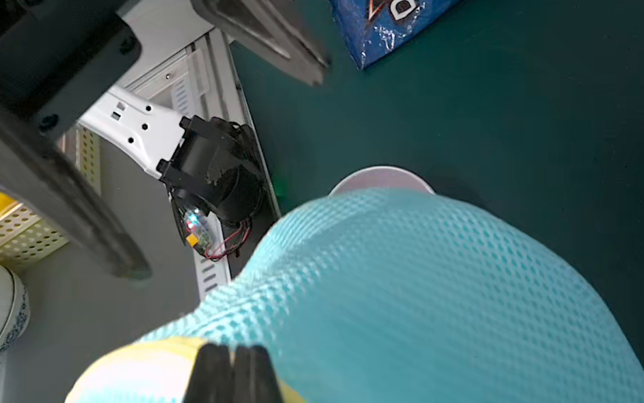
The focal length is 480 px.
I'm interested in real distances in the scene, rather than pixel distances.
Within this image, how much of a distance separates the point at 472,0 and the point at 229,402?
0.604 metres

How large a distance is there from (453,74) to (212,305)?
50.6 centimetres

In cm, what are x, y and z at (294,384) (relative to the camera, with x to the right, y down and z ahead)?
(-0.7, 3.4, 10.8)

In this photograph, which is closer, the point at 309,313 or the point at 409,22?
the point at 309,313

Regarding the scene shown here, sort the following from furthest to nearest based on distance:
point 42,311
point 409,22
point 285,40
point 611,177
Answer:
point 42,311, point 409,22, point 611,177, point 285,40

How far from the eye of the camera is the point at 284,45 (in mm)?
146

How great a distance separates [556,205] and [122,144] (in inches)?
16.22

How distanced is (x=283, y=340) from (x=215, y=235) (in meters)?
0.487

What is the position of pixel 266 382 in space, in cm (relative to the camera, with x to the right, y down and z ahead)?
(-1.0, 2.8, 8.7)

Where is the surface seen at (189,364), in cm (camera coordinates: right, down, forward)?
(-2.7, 3.0, 9.9)

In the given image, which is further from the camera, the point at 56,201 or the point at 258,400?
the point at 56,201

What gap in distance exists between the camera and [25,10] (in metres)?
0.127

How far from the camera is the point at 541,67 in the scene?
1.744 feet

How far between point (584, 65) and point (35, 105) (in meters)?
0.520

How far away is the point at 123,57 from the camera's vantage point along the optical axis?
0.524 ft

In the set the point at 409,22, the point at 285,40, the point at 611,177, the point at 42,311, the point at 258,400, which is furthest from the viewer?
the point at 42,311

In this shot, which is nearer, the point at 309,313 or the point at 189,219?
the point at 309,313

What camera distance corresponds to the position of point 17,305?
0.647 meters

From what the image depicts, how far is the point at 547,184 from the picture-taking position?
490 millimetres

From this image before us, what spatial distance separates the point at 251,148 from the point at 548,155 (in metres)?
0.320

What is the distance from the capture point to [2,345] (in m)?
0.643

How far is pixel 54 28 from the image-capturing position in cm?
13.7

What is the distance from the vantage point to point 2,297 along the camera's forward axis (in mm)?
626
